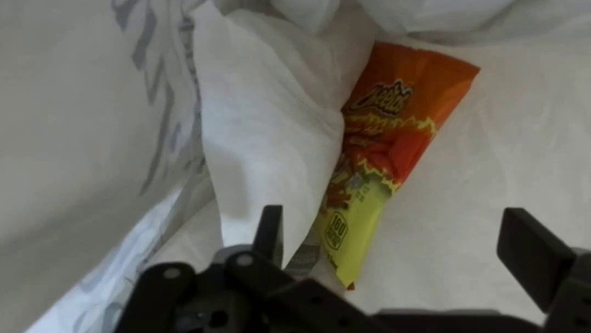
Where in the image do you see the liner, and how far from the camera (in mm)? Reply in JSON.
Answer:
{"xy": [279, 103], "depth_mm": 186}

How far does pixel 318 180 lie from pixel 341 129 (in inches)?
1.44

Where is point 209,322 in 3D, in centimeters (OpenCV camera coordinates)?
(-2.4, 4.4, 11.3)

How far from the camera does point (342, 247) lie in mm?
213

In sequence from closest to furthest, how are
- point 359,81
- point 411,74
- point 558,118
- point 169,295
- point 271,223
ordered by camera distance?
point 169,295 < point 271,223 < point 558,118 < point 411,74 < point 359,81

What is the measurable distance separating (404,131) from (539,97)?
67 mm

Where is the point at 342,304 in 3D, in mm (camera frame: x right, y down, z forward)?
(10, 30, 88)

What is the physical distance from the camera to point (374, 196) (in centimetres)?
20.0

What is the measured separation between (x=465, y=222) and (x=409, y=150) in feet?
0.156

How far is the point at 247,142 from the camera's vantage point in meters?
0.172

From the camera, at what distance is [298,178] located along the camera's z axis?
7.80 inches

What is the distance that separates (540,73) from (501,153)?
0.043 meters

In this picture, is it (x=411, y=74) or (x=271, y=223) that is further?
(x=411, y=74)

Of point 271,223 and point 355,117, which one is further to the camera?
point 355,117

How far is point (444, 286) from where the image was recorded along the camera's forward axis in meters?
0.184

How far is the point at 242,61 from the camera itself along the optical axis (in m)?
0.169

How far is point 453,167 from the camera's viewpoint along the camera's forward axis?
0.223 meters

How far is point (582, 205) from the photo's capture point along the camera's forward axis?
15.7 centimetres
